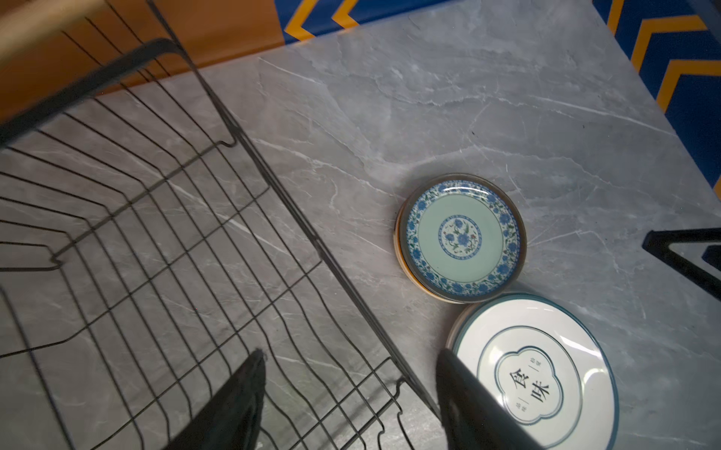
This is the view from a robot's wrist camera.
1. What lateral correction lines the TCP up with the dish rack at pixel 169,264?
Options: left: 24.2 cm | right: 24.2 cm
left: 24.2 cm
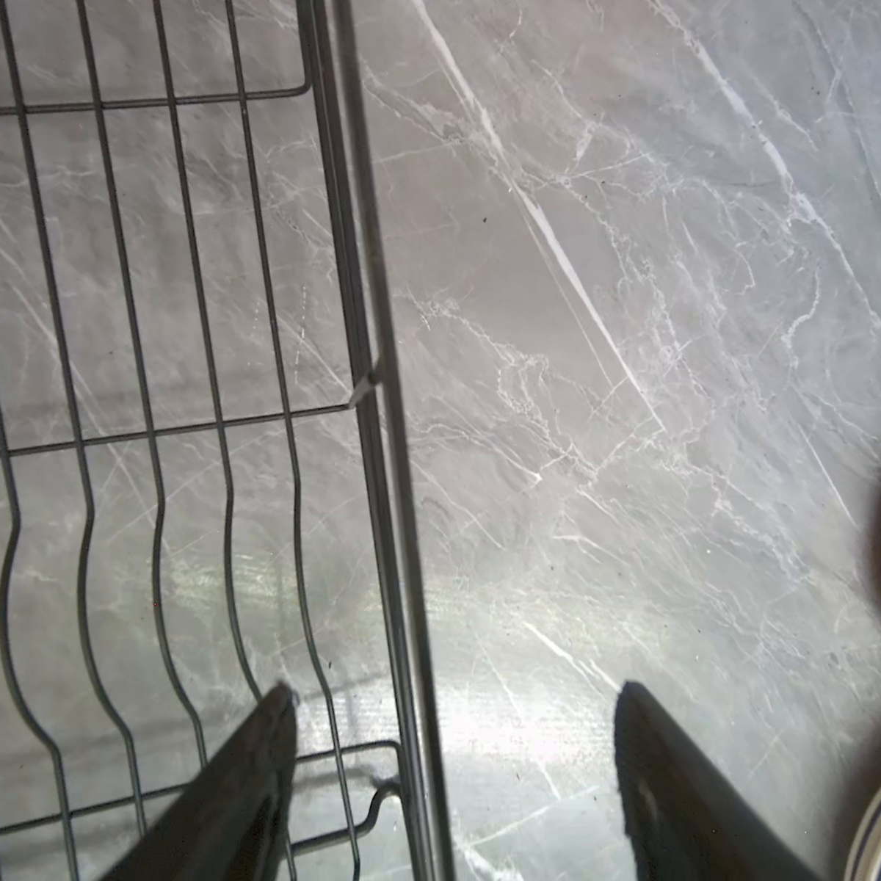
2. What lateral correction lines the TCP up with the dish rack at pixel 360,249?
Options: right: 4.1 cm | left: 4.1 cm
left: 4.1 cm
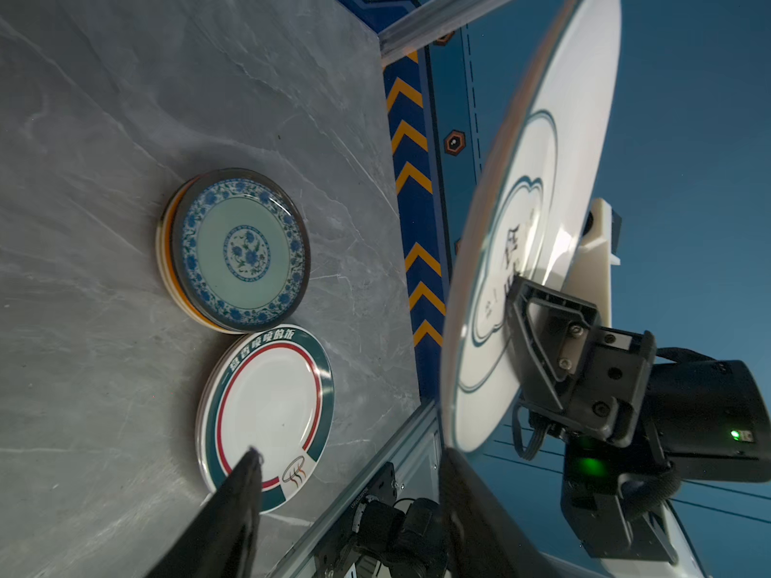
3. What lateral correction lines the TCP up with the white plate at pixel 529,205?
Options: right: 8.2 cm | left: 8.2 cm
right: 8.2 cm
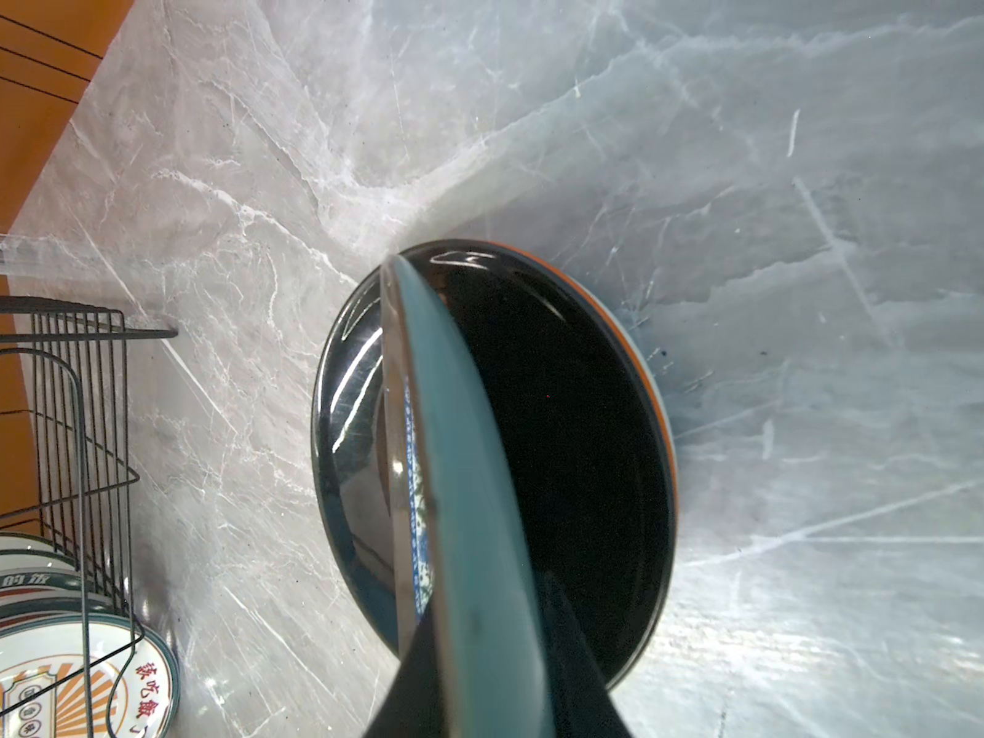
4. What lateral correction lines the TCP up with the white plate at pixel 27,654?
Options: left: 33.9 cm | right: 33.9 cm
left: 33.9 cm
